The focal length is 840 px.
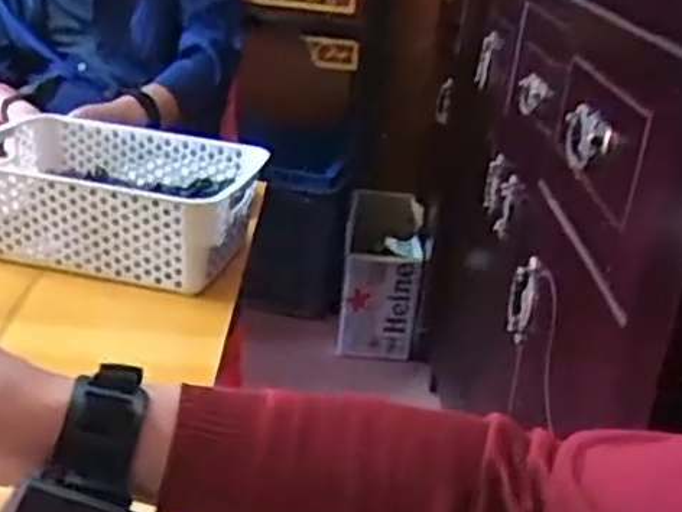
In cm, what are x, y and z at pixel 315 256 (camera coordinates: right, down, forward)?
(-5.6, 0.2, 188.3)

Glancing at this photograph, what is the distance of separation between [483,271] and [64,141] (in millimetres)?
890

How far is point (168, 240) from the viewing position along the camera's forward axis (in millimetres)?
868

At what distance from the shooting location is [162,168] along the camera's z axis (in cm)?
104.7

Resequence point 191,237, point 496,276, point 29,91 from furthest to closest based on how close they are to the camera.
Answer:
point 496,276 → point 29,91 → point 191,237

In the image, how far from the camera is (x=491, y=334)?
174.0cm

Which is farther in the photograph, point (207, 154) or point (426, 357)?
point (426, 357)

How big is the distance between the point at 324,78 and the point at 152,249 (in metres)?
1.045

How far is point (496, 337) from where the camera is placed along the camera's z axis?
1.742 meters

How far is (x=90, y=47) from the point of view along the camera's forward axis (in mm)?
1495

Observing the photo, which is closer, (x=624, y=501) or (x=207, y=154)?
(x=624, y=501)

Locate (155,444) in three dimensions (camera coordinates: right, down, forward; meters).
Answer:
(-0.091, 0.092, 0.413)

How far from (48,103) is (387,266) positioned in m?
0.712

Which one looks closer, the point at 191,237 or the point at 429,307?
the point at 191,237

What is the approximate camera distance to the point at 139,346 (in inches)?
32.30

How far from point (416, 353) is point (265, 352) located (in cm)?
33.2

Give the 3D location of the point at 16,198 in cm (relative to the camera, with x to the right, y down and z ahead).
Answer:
(-34.1, -6.0, 88.8)

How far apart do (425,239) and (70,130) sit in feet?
3.172

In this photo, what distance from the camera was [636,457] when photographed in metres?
0.377

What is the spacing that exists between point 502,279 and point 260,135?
2.141 ft

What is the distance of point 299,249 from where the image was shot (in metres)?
1.874

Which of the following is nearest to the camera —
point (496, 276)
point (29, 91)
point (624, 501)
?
point (624, 501)

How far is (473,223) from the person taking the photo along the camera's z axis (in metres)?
1.615
